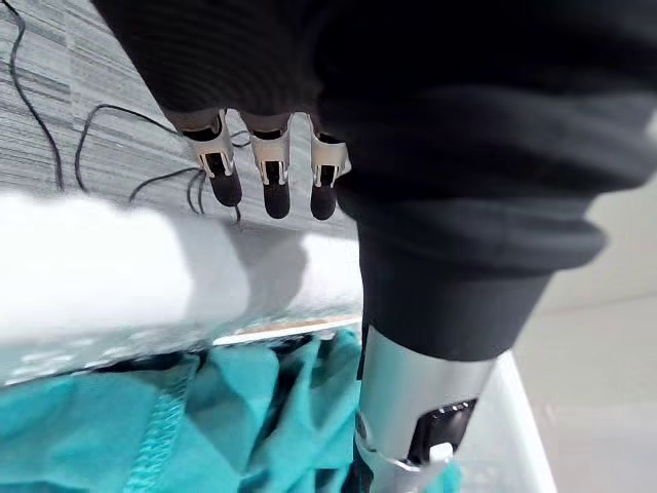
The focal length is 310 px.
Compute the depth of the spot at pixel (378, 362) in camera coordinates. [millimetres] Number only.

87

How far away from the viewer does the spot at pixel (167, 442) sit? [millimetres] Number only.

113

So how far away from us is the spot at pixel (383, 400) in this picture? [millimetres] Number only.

90

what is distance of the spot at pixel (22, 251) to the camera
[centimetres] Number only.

7.6

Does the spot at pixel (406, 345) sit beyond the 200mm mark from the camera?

No.

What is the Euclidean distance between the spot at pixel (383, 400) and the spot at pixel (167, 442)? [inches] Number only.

3.2

